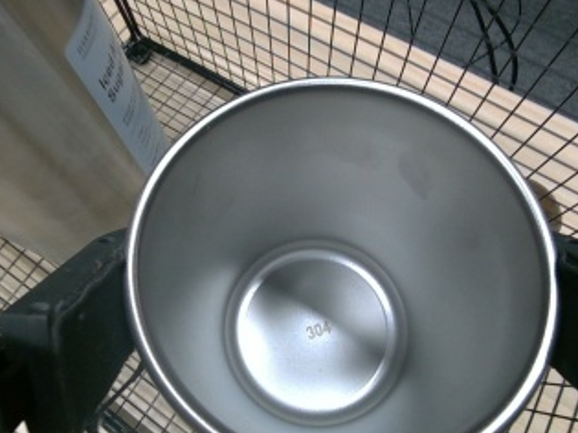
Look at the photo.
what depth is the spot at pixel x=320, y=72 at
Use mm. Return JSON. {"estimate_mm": 290}
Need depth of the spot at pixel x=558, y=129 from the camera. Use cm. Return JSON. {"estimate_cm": 26.7}
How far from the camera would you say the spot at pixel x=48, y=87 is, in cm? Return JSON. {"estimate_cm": 11.0}
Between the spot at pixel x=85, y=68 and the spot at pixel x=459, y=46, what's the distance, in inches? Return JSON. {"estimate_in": 47.7}
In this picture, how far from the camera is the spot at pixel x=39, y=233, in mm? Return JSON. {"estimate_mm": 157}
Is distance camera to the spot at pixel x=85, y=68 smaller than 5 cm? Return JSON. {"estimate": false}
